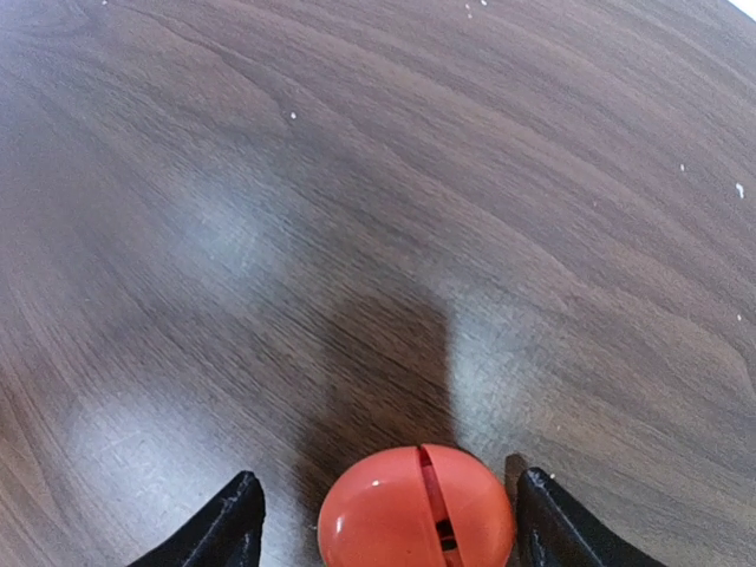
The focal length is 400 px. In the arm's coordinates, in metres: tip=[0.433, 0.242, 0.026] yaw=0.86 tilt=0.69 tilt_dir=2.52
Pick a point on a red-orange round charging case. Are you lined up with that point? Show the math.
Red-orange round charging case: at (416, 512)
Going straight down, the gripper lands at: (390, 495)
Offset right in the image ≈ 0.007 m
Offset up in the image ≈ -0.002 m
Image right, in the arm's axes = (cos(yaw), sin(yaw)) = (cos(0.86), sin(0.86)) = (0.652, 0.758)
Image up, in the arm's axes = (-sin(yaw), cos(yaw)) = (-0.758, 0.652)
Move = offset right × image right + offset up × image up = 0.007 × (0.652, 0.758) + (-0.002) × (-0.758, 0.652) = (0.006, 0.004) m
Goal = tip + move = (0.433, 0.242) + (0.006, 0.004) = (0.439, 0.246) m
Distance to move = √(0.006² + 0.004²) = 0.007 m
Lined up (within 0.02 m)? 0.007 < 0.02, so yes
